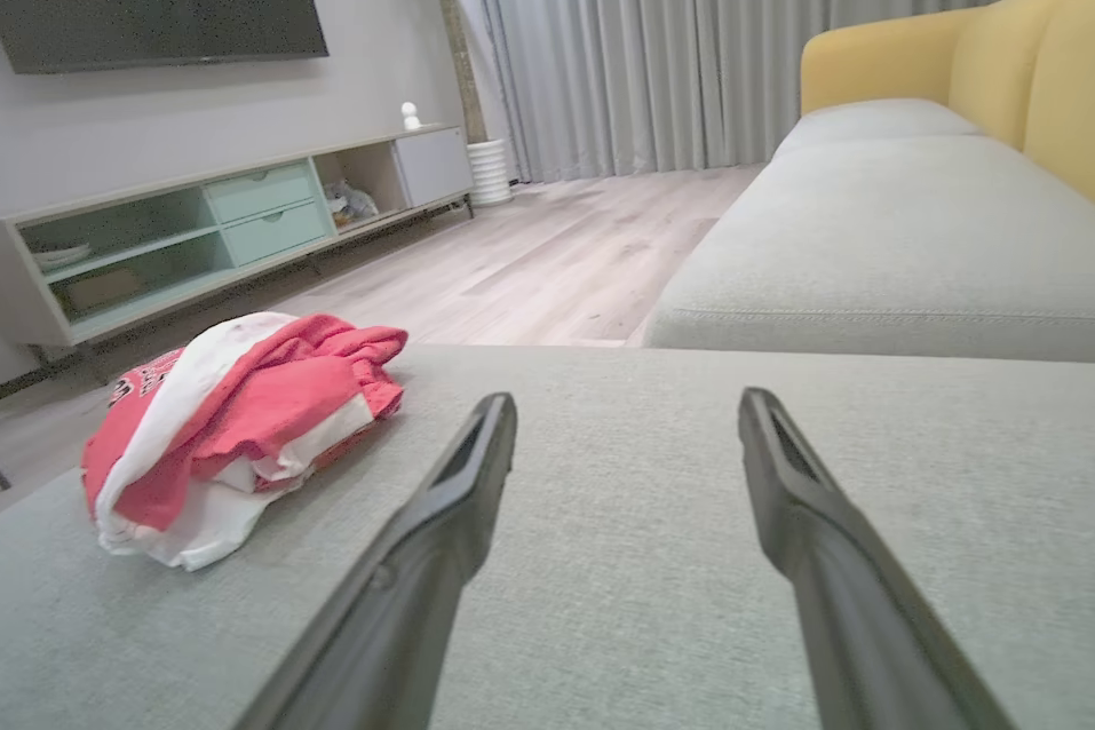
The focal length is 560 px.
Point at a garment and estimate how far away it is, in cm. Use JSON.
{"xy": [229, 421], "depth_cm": 31.1}
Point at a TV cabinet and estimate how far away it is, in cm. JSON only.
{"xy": [207, 239], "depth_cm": 194.0}
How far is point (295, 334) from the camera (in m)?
0.39
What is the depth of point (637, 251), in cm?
208.8
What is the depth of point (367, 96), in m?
2.82
